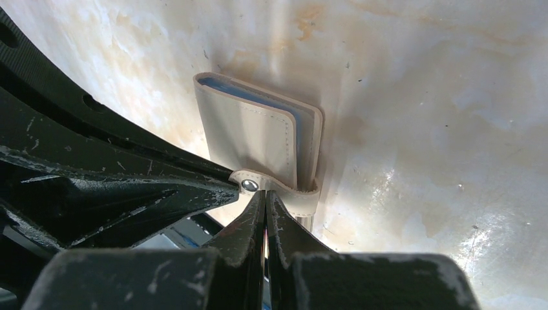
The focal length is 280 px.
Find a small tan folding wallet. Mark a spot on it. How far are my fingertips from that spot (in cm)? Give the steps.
Where the fingertips would meet: at (266, 195), depth: about 14.9 cm
Small tan folding wallet: at (261, 126), depth: about 13.4 cm
Forward = object depth - fingertip depth = 13.4 - 14.9 = -1.5 cm
Right of the fingertips: about -0.2 cm
Down from the fingertips: about -3.5 cm
Distance = sqrt(forward^2 + right^2 + down^2) = sqrt((-1.5)^2 + (-0.2)^2 + (-3.5)^2) = 3.8 cm
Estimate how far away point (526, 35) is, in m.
0.07
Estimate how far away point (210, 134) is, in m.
0.16
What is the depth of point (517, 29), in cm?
7.3
